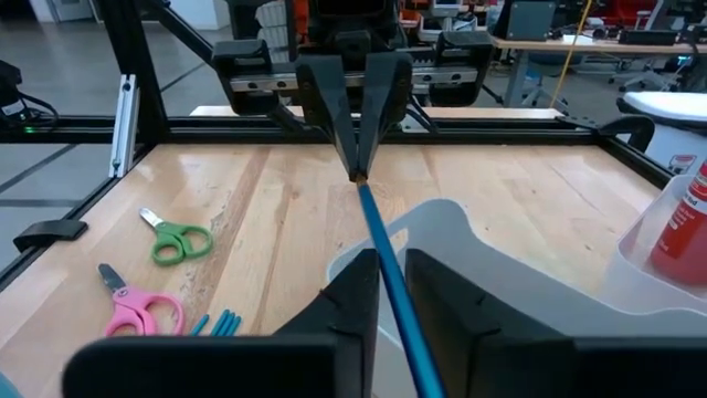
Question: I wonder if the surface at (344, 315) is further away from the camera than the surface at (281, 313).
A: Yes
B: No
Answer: B: No

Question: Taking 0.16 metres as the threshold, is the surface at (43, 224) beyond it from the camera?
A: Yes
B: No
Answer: A: Yes

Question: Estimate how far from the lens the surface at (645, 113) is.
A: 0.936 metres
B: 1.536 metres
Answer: B: 1.536 metres

